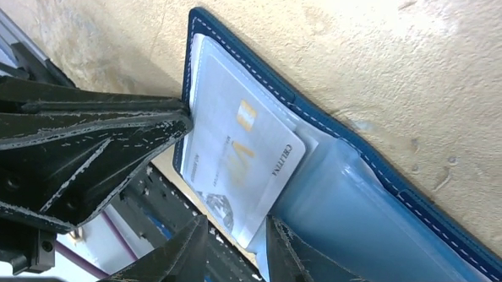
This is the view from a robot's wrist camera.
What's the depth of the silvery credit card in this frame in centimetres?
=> approximately 14.1 cm
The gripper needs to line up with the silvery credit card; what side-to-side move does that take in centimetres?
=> right: 0.3 cm
